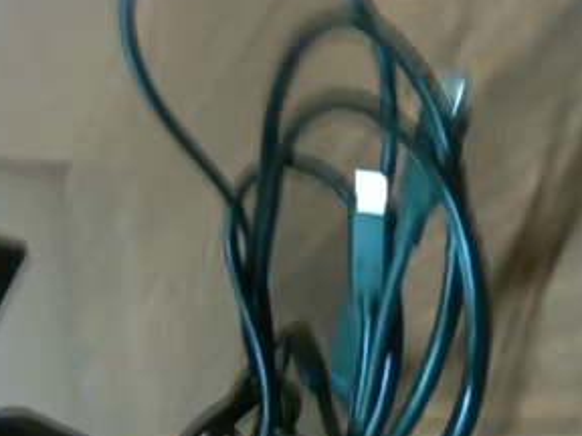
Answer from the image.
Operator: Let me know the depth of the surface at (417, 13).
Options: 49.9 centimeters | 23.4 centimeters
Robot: 23.4 centimeters
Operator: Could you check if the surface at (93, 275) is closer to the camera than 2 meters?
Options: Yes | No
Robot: Yes
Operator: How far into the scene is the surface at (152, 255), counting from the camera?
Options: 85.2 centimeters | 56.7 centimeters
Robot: 56.7 centimeters
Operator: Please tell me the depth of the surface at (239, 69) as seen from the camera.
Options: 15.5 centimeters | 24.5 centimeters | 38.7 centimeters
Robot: 38.7 centimeters
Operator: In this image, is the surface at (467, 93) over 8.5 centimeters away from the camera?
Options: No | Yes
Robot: Yes
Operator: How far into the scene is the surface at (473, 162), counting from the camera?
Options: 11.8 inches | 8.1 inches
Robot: 8.1 inches
